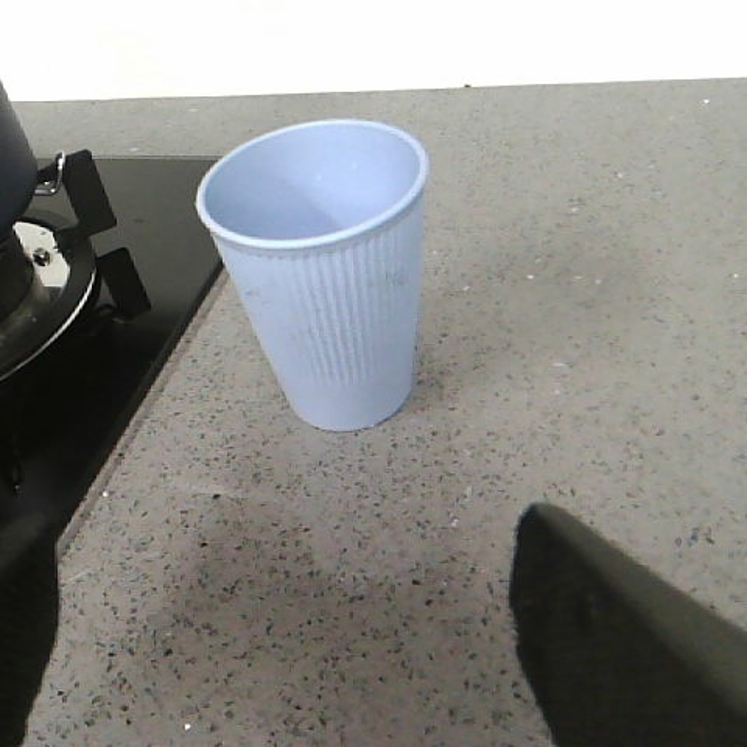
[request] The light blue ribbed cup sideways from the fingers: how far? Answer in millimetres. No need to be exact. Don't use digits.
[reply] right by thirteen millimetres
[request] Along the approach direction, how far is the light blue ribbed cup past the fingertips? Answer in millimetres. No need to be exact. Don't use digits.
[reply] one hundred forty-nine millimetres
